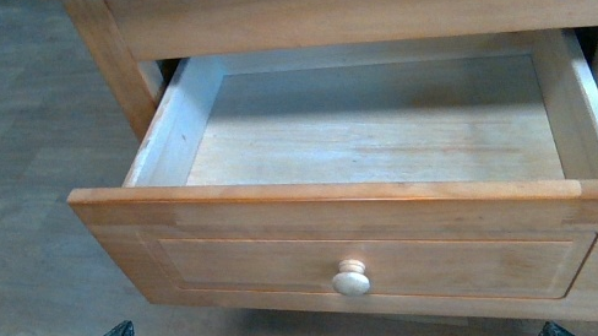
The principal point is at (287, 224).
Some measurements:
> Give the coordinates of the round wooden knob relative to where the fingertips meet when the gripper is closed, in centimeters, camera axes x right, y down, z forward.
(3.5, 1.7, 23.0)
